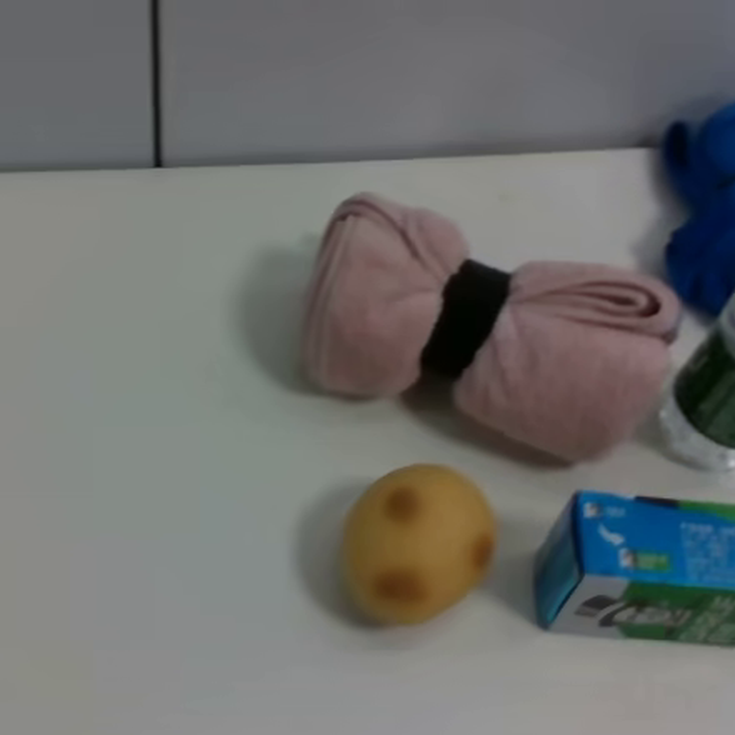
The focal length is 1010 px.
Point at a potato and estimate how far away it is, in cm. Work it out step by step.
Location: (419, 529)
Opposite edges: (356, 602), (474, 485)
Span in pixels = √((474 − 356)² + (602 − 485)²) = 166 px
Actual span ≈ 7.2 cm
Depth = focal length × actual span / span in pixels = 1010 × 7.2 / 166 = 43.8 cm
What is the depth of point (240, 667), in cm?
43.0
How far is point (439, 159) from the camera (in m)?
0.61
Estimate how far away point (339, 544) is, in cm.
46.6
